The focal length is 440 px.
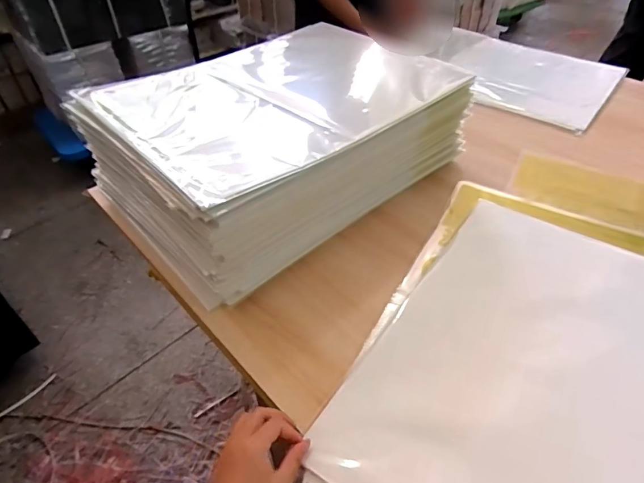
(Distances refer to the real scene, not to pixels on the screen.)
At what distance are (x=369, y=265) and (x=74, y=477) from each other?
3.298 ft

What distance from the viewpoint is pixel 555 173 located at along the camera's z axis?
83.5 cm

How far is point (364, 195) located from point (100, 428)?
40.35 inches

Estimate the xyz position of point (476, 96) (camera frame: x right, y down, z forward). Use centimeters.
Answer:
(36.6, -34.3, 104.3)

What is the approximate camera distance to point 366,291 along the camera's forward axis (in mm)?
636

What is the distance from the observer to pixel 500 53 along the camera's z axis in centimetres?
117.5

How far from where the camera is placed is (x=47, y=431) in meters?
1.187

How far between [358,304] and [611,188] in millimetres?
538

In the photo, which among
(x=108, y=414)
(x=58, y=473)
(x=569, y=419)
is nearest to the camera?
(x=569, y=419)

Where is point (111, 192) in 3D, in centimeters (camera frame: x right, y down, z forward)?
(-36.8, -8.5, 77.0)

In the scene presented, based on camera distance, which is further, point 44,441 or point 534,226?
point 44,441

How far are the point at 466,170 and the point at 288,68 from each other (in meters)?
0.394

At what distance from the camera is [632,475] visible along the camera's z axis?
464mm

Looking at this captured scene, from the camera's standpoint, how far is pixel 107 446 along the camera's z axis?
117.6cm

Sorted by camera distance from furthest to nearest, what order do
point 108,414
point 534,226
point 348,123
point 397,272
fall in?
point 108,414, point 348,123, point 534,226, point 397,272

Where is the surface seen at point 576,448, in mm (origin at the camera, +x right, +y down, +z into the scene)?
(287, 234, 496)

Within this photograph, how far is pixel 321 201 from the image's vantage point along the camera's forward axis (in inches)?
24.56

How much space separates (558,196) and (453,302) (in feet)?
1.050

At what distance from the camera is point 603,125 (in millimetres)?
957

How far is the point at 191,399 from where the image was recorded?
1.270 metres

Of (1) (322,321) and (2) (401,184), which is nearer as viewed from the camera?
(1) (322,321)

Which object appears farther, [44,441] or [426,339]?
[44,441]

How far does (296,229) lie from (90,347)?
43.56 inches
